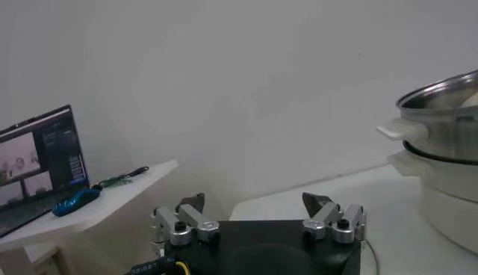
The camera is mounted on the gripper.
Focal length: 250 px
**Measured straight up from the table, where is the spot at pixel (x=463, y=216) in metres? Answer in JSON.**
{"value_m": 0.065}

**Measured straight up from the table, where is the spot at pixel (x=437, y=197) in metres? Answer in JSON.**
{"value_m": 0.079}

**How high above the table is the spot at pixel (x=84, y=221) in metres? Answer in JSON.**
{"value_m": 0.204}

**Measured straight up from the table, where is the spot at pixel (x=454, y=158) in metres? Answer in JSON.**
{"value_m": 0.151}

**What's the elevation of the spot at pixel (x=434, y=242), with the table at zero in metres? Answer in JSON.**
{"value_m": 0.000}

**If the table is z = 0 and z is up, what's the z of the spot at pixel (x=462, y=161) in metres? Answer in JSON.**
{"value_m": 0.148}

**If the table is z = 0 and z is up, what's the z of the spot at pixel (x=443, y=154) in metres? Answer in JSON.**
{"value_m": 0.155}

